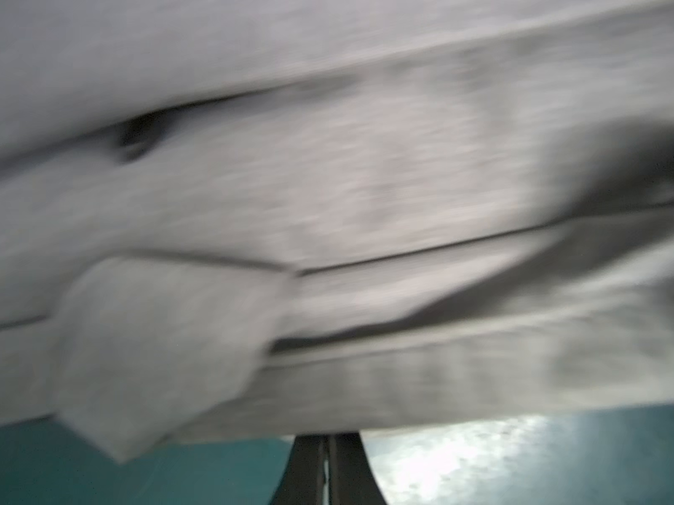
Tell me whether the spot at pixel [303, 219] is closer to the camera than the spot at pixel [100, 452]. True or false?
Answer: True.
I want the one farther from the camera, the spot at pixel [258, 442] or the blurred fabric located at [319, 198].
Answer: The farther one is the spot at pixel [258, 442].
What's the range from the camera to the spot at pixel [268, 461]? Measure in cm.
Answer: The camera is 14.2 centimeters from the spot at pixel [268, 461].
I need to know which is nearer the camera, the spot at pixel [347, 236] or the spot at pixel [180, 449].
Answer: The nearer one is the spot at pixel [347, 236].
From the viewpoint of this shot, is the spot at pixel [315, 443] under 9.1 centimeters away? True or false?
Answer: True.
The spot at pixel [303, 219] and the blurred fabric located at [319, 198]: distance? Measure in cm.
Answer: Looks like 0.7 centimeters.
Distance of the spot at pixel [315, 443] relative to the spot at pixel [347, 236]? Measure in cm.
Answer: My estimate is 4.9 centimeters.
